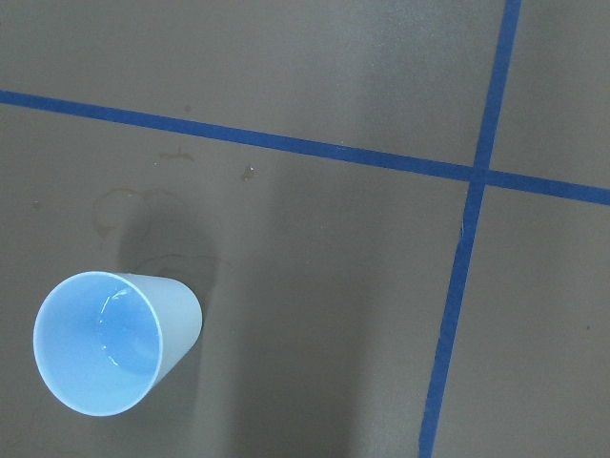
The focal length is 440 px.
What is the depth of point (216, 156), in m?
0.314
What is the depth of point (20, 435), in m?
0.333
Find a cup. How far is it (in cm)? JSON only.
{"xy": [112, 331], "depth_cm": 29.8}
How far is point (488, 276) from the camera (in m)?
0.285
